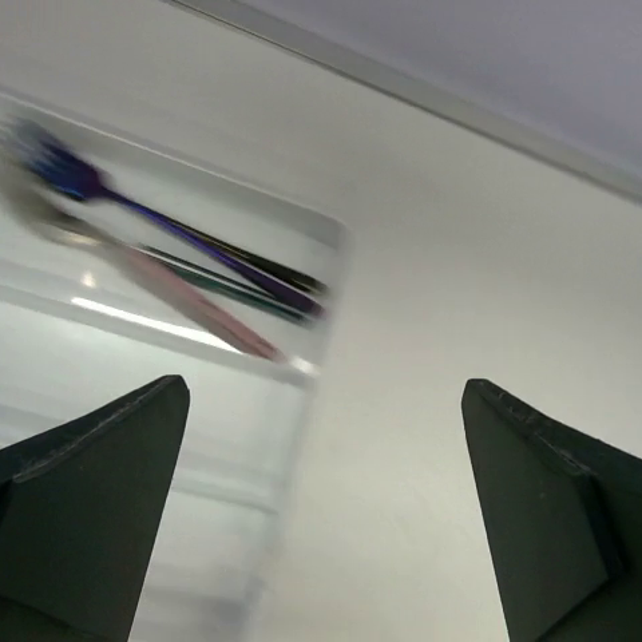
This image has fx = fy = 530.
Is the silver fork at (34, 207) positioned right of where the gripper is?
(a) No
(b) Yes
(a) No
In the picture, does the white tray at (36, 333) sit to the left or to the right of the jaws of the gripper?
(a) left
(b) right
(a) left
The silver fork at (34, 207) won't move. To reach it, does the white tray at (36, 333) go up or down in the image?
(a) down
(b) up
(b) up
